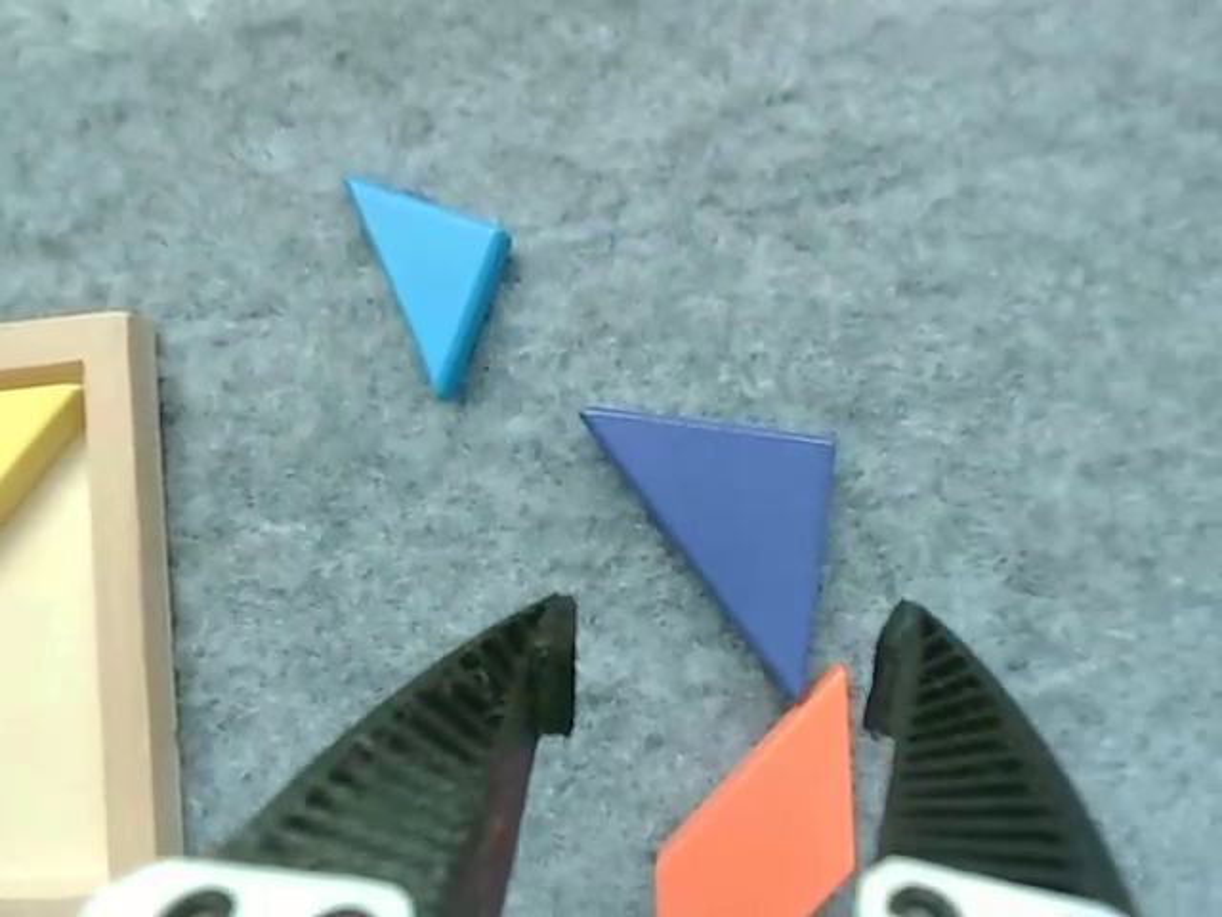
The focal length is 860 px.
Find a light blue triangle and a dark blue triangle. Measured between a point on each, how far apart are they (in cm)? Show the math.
Light blue triangle: pixel (434, 268), depth: about 16.3 cm
Dark blue triangle: pixel (737, 505), depth: about 15.4 cm
Gap in the image plane: about 7.2 cm
Depth gap = 16.3 - 15.4 = 0.9 cm
Total distance = sqrt(gap in the image plane^2 + depth gap^2) = sqrt(7.2^2 + 0.9^2) = 7.3 cm
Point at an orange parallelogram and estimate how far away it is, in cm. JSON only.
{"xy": [774, 812], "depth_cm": 15.1}
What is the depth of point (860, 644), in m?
0.160
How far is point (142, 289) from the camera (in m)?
0.179
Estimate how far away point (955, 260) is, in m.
0.163
